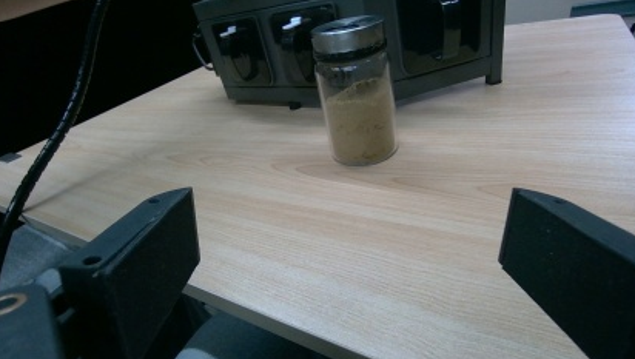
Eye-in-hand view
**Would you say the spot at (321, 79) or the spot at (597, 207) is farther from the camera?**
spot at (321, 79)

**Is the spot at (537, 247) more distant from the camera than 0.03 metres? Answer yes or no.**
yes

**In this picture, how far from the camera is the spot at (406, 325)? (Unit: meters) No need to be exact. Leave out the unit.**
0.13

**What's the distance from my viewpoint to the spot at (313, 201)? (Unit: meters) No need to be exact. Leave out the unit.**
0.22

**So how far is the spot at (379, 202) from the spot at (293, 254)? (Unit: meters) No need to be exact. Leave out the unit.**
0.06

